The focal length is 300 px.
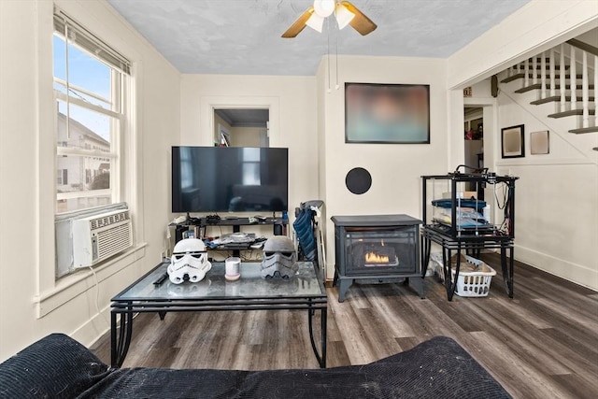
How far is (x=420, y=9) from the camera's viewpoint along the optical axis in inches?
97.9

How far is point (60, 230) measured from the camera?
1974mm

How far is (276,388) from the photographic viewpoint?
964 millimetres

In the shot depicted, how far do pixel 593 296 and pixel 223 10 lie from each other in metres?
4.26

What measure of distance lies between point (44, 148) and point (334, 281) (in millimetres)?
2752

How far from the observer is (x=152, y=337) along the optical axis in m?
2.26

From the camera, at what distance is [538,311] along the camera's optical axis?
8.57 ft

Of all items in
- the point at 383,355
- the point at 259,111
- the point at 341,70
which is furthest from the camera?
the point at 259,111

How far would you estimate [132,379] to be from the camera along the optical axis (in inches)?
39.2

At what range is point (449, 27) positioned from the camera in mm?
2811

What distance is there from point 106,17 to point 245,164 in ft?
5.90

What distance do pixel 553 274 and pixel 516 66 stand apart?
2670 millimetres

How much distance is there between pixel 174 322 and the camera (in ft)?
8.23

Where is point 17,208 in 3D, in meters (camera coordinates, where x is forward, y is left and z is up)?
(1.62, 1.52, -0.05)

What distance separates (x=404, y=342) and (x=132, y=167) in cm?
272

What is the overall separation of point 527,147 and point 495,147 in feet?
1.68

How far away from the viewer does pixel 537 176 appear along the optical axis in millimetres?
3787

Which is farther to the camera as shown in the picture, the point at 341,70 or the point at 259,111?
the point at 259,111

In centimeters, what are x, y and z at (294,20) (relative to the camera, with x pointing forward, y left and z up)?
(264, 4, 157)

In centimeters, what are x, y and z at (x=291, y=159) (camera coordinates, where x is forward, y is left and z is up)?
(404, 9, 54)

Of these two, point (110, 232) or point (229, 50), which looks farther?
point (229, 50)

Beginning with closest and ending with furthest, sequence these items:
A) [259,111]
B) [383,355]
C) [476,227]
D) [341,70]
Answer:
1. [383,355]
2. [476,227]
3. [341,70]
4. [259,111]

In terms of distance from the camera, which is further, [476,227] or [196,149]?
[196,149]
